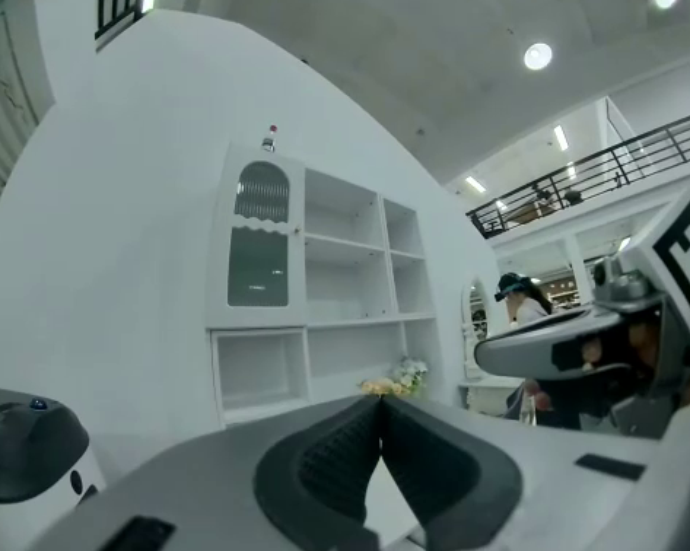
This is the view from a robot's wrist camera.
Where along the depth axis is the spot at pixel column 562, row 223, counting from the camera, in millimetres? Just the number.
2732

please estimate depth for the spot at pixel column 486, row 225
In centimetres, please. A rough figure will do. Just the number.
429

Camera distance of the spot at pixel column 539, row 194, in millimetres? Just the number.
3224

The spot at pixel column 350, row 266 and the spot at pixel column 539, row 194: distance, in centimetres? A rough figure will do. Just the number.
457

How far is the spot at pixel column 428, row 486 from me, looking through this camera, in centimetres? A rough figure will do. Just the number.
6

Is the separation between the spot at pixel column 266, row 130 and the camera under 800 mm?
No

